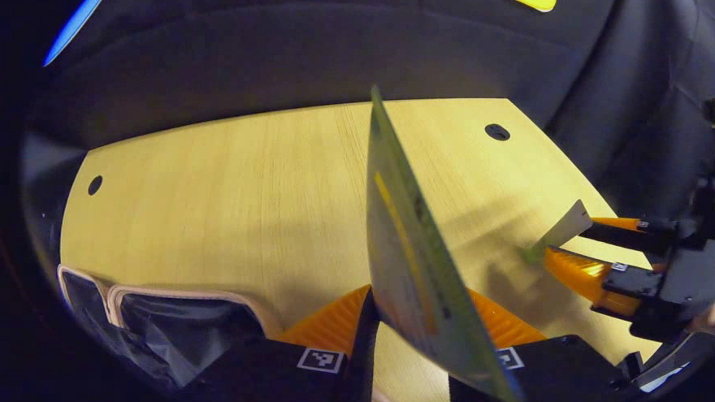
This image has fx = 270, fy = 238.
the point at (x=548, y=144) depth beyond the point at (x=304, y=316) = 7.5 inches
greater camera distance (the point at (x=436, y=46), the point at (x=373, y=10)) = The point at (x=436, y=46)
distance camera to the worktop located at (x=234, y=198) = 13.6 inches
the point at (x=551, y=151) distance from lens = 17.4 inches
